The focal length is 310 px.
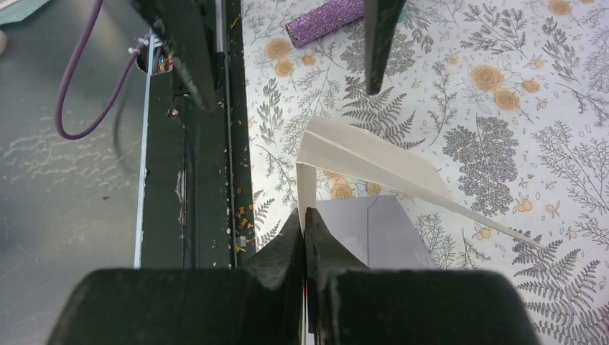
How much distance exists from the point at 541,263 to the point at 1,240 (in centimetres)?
69.2

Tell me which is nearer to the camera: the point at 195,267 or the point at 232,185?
the point at 195,267

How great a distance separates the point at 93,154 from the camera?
1.510ft

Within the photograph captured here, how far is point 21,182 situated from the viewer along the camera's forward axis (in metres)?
0.462

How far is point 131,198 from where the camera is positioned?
0.427 m

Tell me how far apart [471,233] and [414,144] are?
0.416 feet

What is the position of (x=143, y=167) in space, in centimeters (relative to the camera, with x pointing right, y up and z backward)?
(-23.4, 1.2, -44.0)

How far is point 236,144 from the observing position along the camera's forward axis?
446 mm

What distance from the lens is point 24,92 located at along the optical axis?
523 millimetres

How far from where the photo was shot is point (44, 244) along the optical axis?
42.1 centimetres

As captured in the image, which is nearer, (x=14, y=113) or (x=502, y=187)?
(x=502, y=187)

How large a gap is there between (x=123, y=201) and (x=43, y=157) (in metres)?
0.170

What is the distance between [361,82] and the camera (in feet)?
1.451

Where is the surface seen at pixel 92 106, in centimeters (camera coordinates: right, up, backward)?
(-34.5, 11.2, -49.3)

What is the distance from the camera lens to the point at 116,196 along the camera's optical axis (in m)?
0.431

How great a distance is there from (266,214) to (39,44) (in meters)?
0.546
